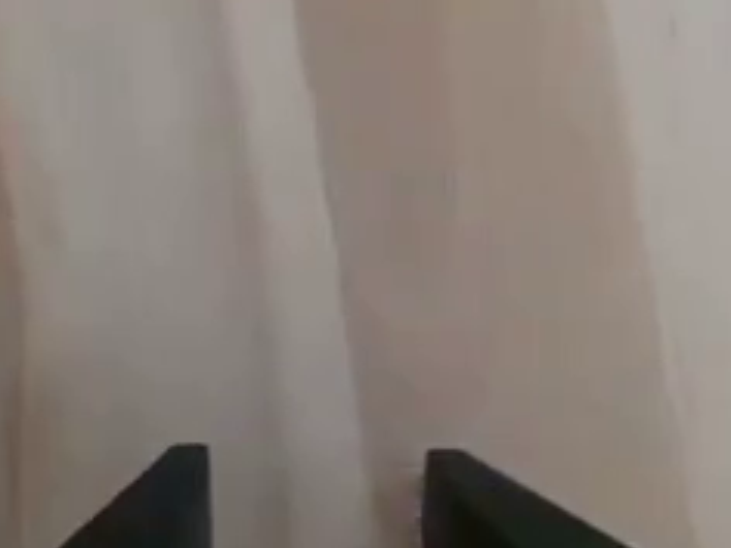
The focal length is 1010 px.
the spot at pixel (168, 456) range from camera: 101mm
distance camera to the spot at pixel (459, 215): 139mm
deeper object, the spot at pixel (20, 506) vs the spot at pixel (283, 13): the spot at pixel (283, 13)
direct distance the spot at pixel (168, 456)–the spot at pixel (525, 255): 61mm
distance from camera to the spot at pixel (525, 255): 141mm
